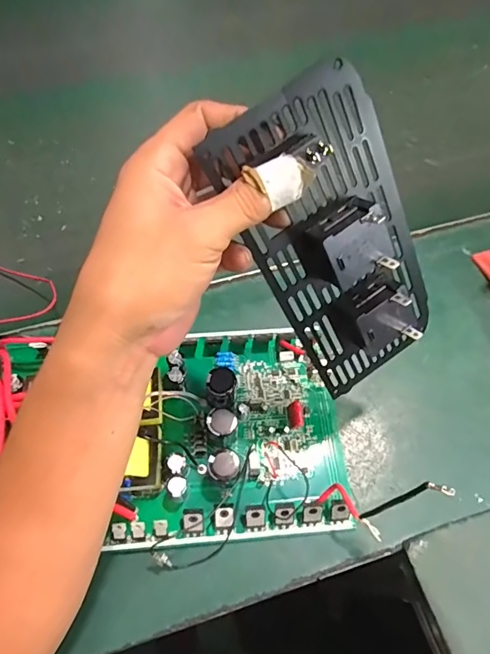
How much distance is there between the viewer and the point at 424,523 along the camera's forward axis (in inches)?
13.41

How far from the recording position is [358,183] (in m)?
0.231

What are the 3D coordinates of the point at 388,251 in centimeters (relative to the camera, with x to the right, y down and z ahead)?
(7.9, -4.2, 23.4)

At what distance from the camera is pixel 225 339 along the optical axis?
0.409 metres

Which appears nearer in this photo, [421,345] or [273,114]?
[273,114]

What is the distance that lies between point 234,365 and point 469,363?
225 mm

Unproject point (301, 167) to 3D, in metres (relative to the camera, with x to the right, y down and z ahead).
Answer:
(0.026, -0.074, 0.197)

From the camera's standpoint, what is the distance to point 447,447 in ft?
1.211

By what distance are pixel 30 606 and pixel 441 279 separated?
17.41 inches

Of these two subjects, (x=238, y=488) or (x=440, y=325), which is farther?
(x=440, y=325)

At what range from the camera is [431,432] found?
37.6 centimetres

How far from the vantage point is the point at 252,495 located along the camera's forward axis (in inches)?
13.62

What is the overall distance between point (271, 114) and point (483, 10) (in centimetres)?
72.6

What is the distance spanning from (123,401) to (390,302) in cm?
15.9

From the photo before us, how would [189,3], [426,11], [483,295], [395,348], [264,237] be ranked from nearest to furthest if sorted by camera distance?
1. [264,237]
2. [395,348]
3. [483,295]
4. [426,11]
5. [189,3]

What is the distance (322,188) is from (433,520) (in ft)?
0.916

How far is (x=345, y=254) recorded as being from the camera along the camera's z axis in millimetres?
224

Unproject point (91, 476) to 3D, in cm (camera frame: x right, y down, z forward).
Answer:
(-7.8, 7.6, 21.7)

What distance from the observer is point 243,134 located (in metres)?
0.199

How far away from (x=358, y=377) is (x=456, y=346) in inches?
6.85

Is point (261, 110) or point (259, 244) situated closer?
point (261, 110)

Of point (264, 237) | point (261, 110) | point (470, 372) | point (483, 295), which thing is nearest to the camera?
point (261, 110)

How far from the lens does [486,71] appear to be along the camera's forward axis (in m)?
0.652
